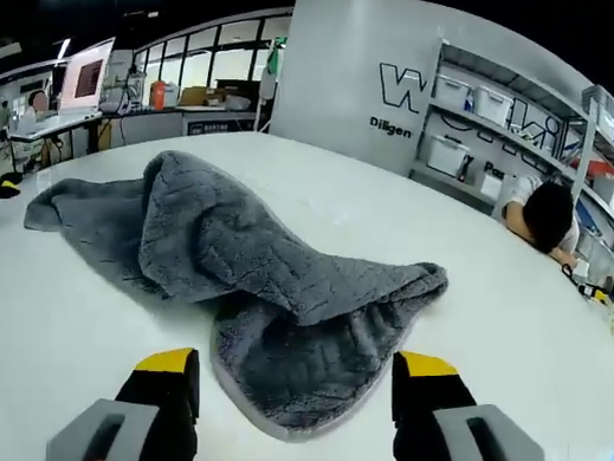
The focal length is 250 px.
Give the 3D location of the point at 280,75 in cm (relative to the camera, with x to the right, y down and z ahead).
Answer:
(-28.1, -179.7, 246.3)

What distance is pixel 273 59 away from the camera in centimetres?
209.9

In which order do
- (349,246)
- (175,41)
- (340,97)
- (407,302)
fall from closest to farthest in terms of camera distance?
1. (407,302)
2. (349,246)
3. (340,97)
4. (175,41)

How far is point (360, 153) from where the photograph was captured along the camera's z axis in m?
2.419

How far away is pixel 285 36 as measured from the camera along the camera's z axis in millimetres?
2789

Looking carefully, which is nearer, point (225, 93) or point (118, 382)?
point (118, 382)

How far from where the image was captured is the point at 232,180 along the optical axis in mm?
216

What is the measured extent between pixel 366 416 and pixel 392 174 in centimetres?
87.0

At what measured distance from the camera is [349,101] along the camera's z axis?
7.503 feet

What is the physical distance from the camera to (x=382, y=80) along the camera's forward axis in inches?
81.94

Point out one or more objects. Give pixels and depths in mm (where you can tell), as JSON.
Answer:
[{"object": "white lettered wall", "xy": [360, 62], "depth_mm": 2090}, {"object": "monitor", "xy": [88, 73]}]

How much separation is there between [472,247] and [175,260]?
1.796 ft

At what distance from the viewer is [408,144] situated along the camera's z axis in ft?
7.179

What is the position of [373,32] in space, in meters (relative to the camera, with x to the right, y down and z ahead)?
(0.706, -2.039, 1.900)

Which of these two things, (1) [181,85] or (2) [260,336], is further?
(1) [181,85]

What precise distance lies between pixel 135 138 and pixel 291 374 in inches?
88.08

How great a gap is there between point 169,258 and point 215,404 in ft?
0.384

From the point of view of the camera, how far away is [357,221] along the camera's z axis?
0.440 metres
